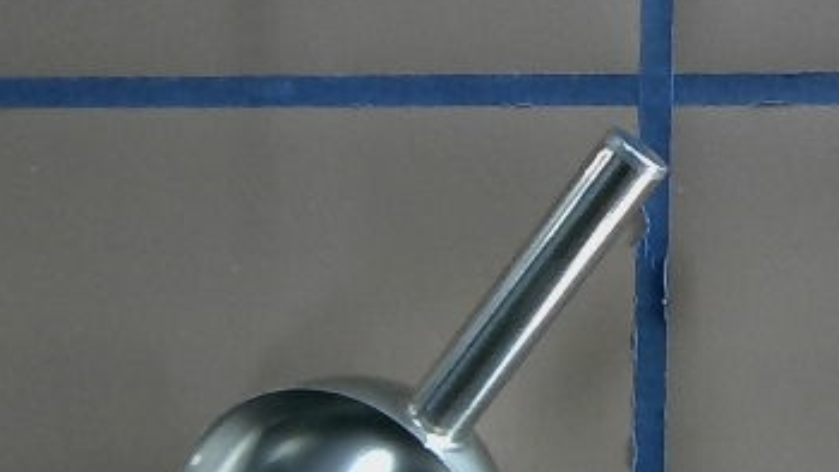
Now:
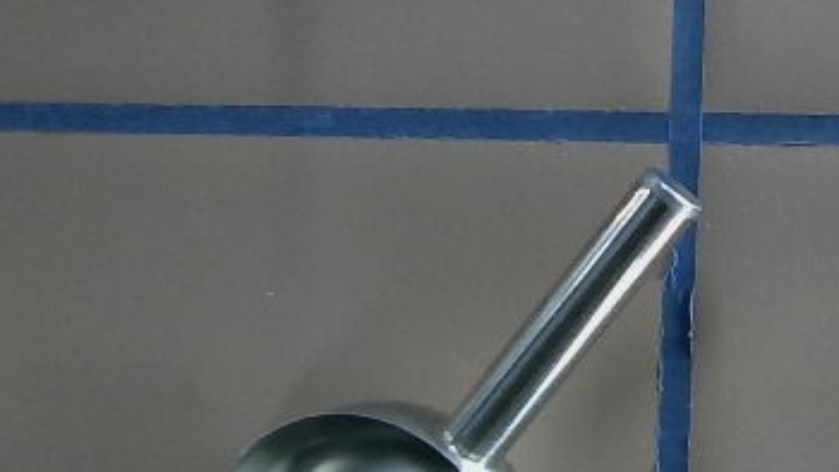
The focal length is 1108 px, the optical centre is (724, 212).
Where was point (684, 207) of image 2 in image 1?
[649, 168]
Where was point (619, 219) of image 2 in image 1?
[583, 181]
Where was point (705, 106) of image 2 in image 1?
[676, 67]
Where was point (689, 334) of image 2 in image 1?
[663, 301]
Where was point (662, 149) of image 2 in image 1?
[632, 112]
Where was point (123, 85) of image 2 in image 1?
[80, 57]
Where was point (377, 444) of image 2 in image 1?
[342, 419]
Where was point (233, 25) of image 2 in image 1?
out of view
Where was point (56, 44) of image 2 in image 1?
[10, 17]
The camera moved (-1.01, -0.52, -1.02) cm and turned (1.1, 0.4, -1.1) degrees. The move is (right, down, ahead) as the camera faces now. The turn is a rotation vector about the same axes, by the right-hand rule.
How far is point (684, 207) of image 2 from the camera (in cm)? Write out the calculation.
Same point in image 1: (649, 168)
Lens distortion: small
Corrected for the turn = (649, 168) rotated by (-1.1, -0.4, 1.1) degrees = (642, 188)
Shift in x = 642 - 684 = -42 px
Pixels from centre = 642 - 724 = -82 px
Depth = (focal length · move right - pixels from centre · move ahead) / shift = (1108 · (-1.01) - (-82) · (-1.02)) / (-42) = (-1119.08 - 83.64) / (-42) = -1202.72 / (-42) = 28.6 cm
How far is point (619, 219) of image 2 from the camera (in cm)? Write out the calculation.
Same point in image 1: (583, 181)
Lens distortion: small
Corrected for the turn = (583, 181) rotated by (-1.1, -0.4, 1.1) degrees = (576, 199)
Shift in x = 576 - 619 = -43 px
Pixels from centre = 576 - 724 = -148 px
Depth = (focal length · move right - pixels from centre · move ahead) / shift = (1108 · (-1.01) - (-148) · (-1.02)) / (-43) = (-1119.08 - 150.96) / (-43) = -1270.04 / (-43) = 29.5 cm
